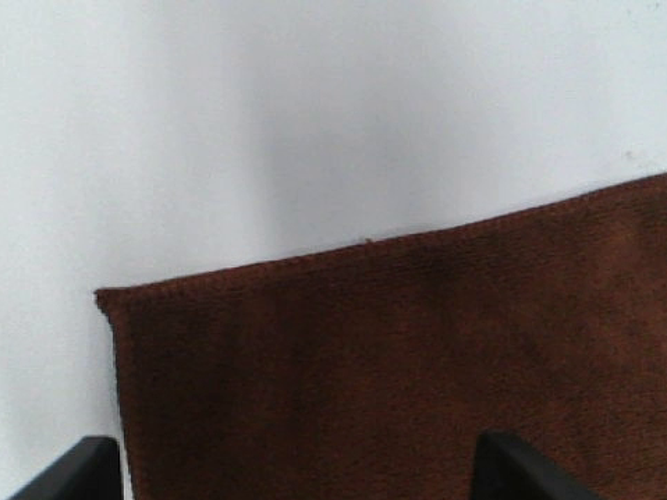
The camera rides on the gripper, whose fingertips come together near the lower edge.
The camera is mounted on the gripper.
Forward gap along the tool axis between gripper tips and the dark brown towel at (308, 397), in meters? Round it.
0.06
